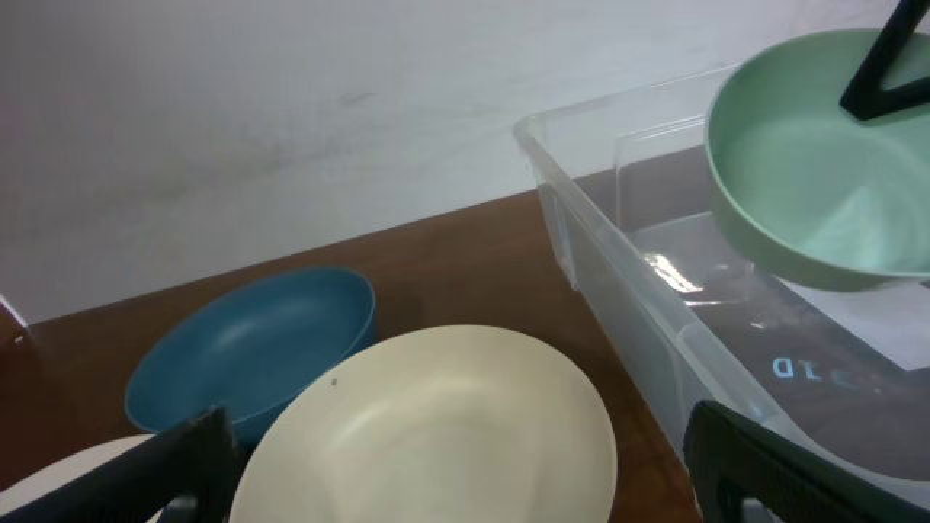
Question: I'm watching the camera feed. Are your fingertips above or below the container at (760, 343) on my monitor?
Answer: In the picture, the fingertips are below the container at (760, 343).

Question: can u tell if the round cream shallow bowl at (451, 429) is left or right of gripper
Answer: left

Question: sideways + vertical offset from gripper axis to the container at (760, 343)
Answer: It's 197 millimetres to the right and 115 millimetres down in the gripper's frame.

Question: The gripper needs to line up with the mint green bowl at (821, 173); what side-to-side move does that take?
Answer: 172 millimetres to the right, approximately.

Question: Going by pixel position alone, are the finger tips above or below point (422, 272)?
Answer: In the photo, the finger tips are below point (422, 272).

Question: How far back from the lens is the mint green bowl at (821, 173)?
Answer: Approximately 226 millimetres.

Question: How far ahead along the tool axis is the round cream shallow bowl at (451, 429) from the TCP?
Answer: 161 millimetres.

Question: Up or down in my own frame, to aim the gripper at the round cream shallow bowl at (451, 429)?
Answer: Shift down.

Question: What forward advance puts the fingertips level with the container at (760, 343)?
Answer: Something like 188 millimetres.

